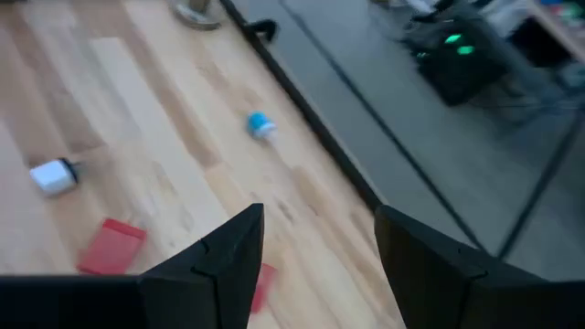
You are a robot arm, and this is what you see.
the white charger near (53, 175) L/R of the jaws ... left
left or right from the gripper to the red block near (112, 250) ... left
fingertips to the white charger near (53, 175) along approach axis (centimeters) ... 19.9
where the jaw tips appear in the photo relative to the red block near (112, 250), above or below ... above
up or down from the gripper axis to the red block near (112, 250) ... down
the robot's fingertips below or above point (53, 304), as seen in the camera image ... above
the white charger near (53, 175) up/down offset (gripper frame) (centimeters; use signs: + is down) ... 6.5
